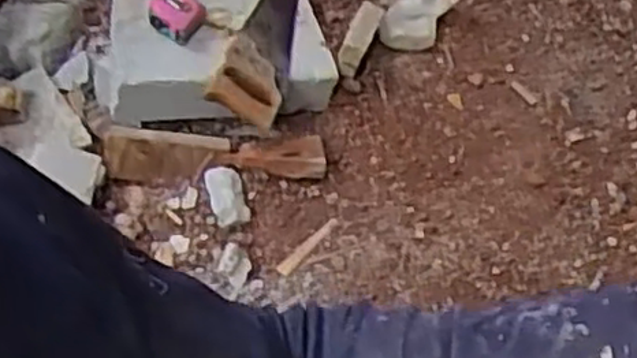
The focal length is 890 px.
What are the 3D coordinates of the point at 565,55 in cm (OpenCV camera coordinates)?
(35.5, -17.8, 127.8)

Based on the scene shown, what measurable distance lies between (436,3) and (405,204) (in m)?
0.341

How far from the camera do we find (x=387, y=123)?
3.977 ft

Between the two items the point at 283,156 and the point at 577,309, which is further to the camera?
the point at 283,156

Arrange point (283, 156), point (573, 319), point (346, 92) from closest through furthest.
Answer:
point (573, 319) → point (283, 156) → point (346, 92)

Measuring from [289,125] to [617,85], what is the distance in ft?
1.559

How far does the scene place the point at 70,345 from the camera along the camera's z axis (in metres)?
0.242

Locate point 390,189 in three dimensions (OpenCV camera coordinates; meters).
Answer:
(0.093, 0.013, 1.146)

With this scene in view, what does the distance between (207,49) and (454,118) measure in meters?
0.345

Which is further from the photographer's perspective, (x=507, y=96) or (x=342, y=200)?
(x=507, y=96)

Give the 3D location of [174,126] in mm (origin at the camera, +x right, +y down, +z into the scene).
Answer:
(-183, -67, 1148)

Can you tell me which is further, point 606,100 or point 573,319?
point 606,100

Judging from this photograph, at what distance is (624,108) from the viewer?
49.60 inches

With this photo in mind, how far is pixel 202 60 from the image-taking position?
1.130 meters

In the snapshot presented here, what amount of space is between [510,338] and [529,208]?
79.7 centimetres

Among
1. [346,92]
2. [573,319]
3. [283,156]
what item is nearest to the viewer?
[573,319]

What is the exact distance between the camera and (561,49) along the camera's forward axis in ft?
4.218

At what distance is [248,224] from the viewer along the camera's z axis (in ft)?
3.602

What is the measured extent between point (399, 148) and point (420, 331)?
0.804 m

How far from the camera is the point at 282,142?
1.113m

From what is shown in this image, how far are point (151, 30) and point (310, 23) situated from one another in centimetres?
23.2

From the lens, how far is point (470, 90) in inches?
49.10

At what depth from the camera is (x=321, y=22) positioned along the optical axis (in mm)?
1297
